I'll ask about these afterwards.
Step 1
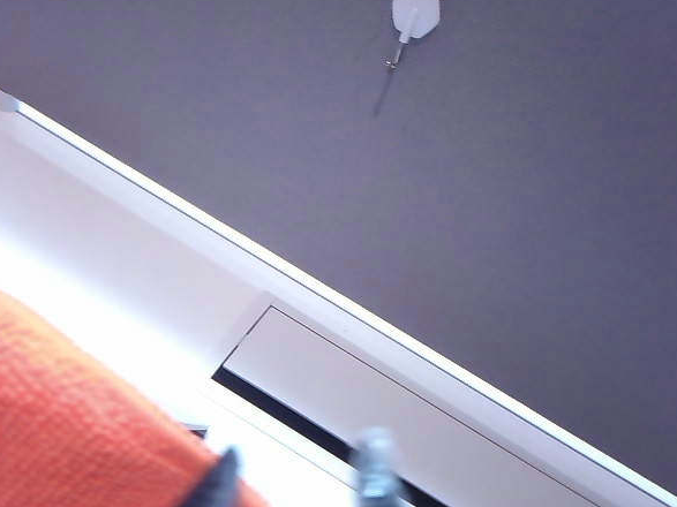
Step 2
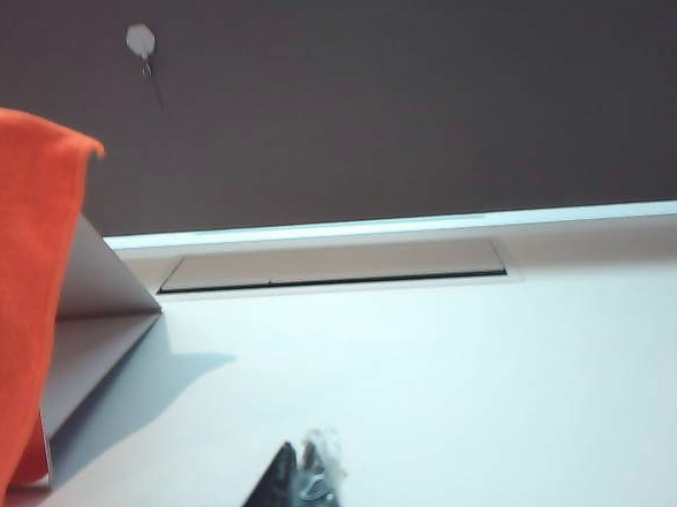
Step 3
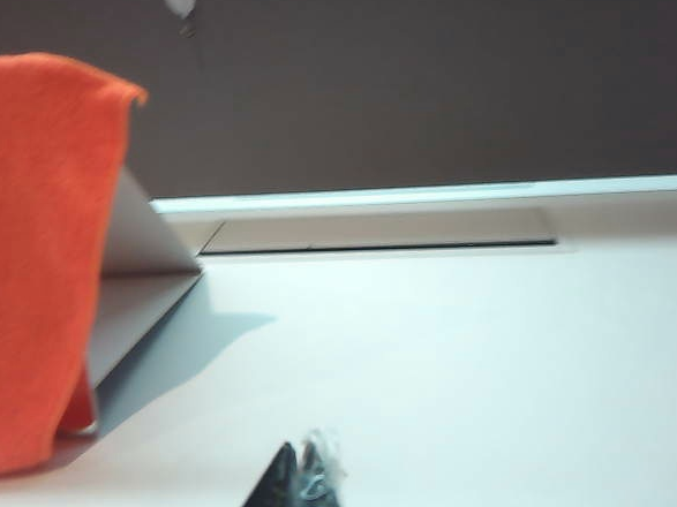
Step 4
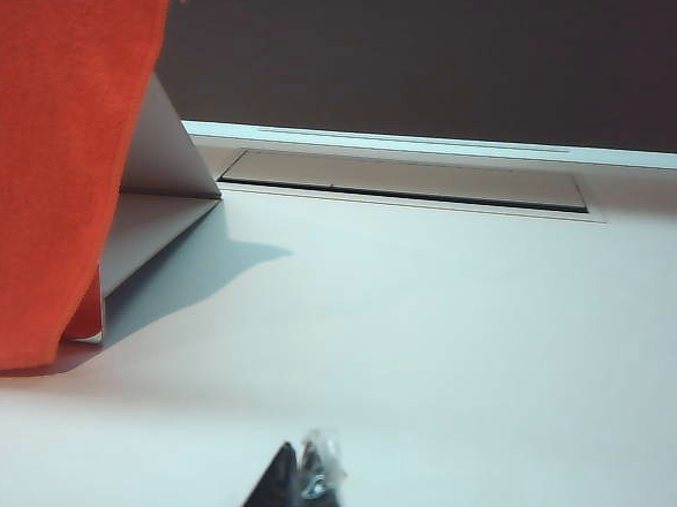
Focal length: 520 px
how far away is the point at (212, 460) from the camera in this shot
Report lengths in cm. 26.3 cm
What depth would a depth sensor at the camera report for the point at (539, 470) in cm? 25.7 cm
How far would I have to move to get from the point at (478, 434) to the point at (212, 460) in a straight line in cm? 13.6 cm
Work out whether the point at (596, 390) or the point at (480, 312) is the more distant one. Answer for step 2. the point at (480, 312)
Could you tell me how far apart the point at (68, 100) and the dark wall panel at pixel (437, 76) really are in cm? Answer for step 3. 38.6 cm
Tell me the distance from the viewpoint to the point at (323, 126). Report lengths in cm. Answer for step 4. 62.8 cm
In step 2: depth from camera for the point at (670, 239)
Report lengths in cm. 57.9 cm
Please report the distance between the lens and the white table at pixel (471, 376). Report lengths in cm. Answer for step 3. 35.5 cm
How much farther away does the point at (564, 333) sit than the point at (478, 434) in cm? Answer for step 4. 7.0 cm
